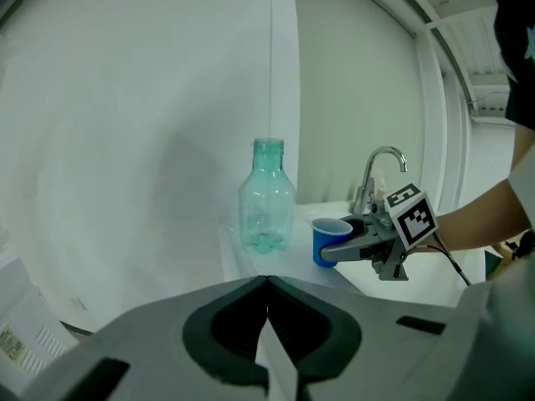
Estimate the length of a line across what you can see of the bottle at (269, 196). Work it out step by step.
Actual size ≈ 11.6 cm
Edges: (240, 196), (294, 196)
Size in pixels = 294 - 240 = 54 px
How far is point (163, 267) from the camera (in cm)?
41.2
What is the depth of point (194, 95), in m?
0.314
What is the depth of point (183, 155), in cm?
35.1
